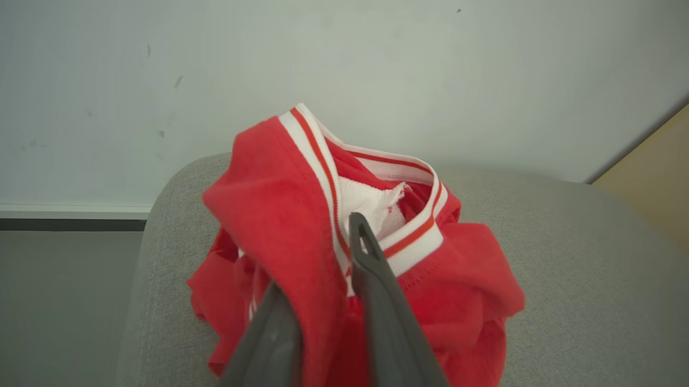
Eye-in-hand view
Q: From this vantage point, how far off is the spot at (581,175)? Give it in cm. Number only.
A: 66.3
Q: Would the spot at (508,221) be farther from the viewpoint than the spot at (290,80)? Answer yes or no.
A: No
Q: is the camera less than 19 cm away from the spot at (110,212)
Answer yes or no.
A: No
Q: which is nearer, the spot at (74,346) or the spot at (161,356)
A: spot at (161,356)
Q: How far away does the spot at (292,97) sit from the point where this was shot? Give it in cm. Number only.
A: 38.7
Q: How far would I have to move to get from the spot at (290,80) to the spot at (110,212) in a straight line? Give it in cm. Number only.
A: 42.0
